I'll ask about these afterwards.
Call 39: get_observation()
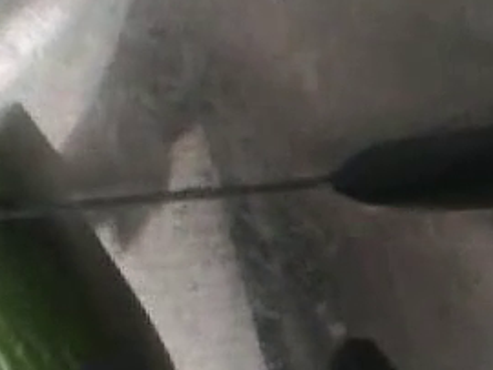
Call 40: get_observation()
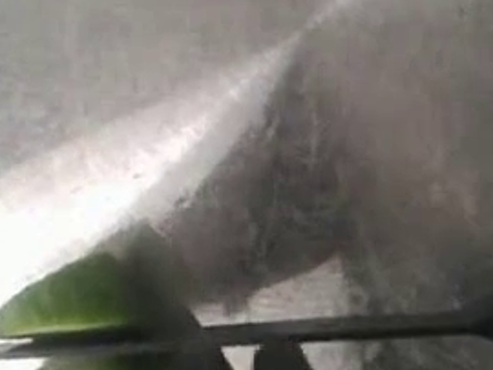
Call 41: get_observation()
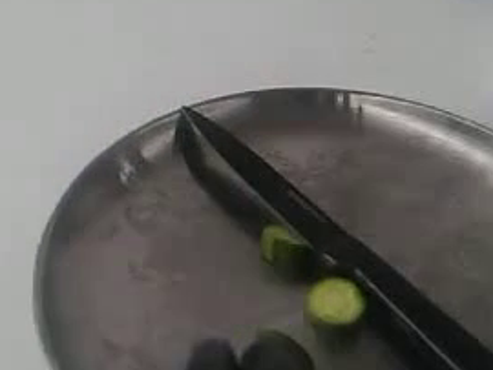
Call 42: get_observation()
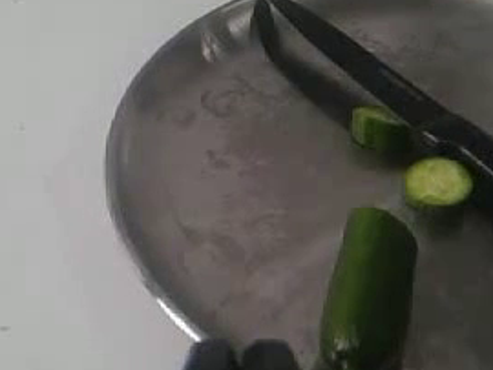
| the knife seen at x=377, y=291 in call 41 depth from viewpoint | 37 cm |
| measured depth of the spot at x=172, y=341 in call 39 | 17 cm |
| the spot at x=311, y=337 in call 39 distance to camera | 17 cm |
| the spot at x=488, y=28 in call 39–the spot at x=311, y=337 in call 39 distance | 7 cm |
